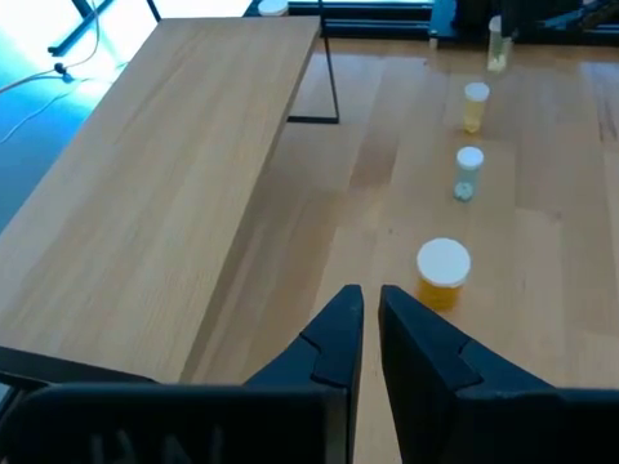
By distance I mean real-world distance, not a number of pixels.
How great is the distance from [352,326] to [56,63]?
8.868ft

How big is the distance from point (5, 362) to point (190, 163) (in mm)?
188

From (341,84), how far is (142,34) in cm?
216.7

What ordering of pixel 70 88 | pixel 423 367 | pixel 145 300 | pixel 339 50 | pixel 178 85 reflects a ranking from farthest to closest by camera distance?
pixel 70 88 → pixel 339 50 → pixel 178 85 → pixel 145 300 → pixel 423 367

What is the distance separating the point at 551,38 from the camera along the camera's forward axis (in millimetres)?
583

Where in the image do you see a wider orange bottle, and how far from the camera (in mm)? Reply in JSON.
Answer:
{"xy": [441, 273], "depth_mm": 347}

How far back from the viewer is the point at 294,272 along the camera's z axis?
44.9cm

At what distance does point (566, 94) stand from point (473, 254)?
0.931 ft

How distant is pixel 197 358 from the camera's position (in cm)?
27.2

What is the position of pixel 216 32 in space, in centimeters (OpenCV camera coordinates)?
(-10.3, -22.1, 46.9)

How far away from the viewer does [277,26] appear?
1.501ft

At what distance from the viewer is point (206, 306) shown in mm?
276

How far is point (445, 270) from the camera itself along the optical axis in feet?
1.143

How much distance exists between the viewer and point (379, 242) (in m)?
0.451

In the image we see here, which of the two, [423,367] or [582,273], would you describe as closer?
[423,367]

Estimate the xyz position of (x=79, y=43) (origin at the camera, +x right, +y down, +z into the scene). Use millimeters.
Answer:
(-1270, -1045, 2367)

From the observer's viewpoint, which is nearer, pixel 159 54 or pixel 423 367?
pixel 423 367

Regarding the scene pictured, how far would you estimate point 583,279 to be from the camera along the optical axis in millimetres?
386
